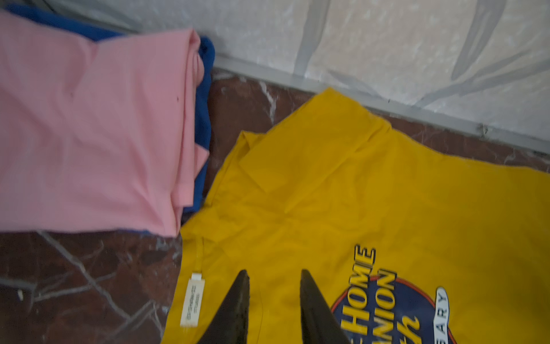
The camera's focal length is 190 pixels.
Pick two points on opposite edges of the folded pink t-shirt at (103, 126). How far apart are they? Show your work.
Actual size ≈ 23.1 cm
Opposite edges: (100, 230), (107, 30)
Size in the image = √((107 - 100)² + (230 - 30)²) = 200 px
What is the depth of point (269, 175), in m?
0.24
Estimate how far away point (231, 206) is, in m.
0.23
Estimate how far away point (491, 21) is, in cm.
20.2
